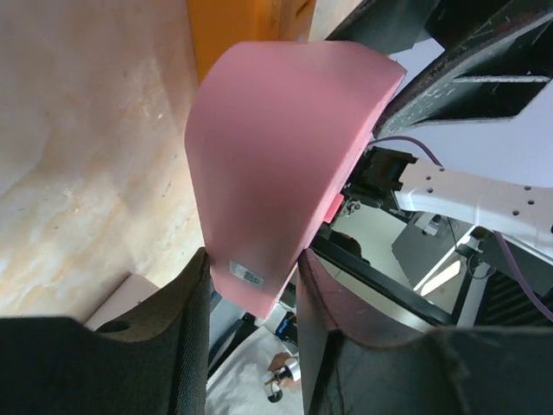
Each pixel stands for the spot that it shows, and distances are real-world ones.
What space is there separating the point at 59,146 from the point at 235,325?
826 mm

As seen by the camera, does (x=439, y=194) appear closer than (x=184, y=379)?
No

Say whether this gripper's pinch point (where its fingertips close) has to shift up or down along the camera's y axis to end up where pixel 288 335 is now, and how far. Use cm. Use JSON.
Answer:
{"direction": "down", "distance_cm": 38.9}

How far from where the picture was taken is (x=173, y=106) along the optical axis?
0.167 m

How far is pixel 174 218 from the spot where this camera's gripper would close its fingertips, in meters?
0.109

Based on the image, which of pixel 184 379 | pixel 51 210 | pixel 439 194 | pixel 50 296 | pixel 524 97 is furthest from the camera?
pixel 439 194

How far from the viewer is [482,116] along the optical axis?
19.1 cm

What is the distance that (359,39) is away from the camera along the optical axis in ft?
0.568

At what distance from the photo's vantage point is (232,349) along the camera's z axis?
3.594 feet

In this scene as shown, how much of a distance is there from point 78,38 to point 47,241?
7.7 centimetres

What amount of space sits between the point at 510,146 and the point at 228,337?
707 millimetres

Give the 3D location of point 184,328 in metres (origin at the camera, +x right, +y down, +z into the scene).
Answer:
(-0.020, 0.026, 0.080)

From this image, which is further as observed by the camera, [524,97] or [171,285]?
[524,97]

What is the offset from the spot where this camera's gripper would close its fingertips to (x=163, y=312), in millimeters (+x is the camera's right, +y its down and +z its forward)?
(-18, 4, -66)

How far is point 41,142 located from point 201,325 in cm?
7.5

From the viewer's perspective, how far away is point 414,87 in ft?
0.514

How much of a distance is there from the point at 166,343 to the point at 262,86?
5.2cm

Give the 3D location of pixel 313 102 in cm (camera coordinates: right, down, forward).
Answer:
(0.7, -2.1, 7.4)

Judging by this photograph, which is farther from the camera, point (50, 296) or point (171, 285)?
point (50, 296)

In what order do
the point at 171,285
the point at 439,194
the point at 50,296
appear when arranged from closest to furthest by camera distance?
the point at 171,285 → the point at 50,296 → the point at 439,194

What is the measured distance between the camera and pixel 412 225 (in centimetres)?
124.1

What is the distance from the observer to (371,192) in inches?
22.43

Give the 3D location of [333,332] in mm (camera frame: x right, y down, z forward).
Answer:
(11, 25, 76)

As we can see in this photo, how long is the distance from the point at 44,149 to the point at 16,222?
28mm

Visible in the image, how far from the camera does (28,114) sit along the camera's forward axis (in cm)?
10.2

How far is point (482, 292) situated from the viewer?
4.350 metres

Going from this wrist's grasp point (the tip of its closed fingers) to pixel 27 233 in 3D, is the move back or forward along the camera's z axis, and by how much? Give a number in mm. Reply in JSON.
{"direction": "back", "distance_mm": 23}
